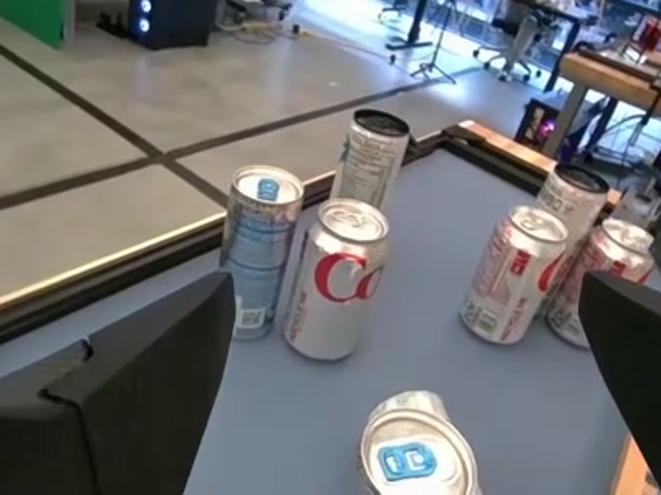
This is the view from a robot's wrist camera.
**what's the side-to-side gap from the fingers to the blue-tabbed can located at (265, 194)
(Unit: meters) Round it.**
0.08 meters to the left

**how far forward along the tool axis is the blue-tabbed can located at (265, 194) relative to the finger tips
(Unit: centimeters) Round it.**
27 centimeters

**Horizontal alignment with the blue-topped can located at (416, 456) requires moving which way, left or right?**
right

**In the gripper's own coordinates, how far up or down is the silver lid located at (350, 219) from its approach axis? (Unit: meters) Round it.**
0.09 meters down

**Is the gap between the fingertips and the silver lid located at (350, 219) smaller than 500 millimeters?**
yes

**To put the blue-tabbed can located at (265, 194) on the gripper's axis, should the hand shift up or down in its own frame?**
down

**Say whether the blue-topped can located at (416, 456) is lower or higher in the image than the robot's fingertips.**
lower

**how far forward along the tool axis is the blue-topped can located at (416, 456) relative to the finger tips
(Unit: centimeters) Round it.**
8 centimeters

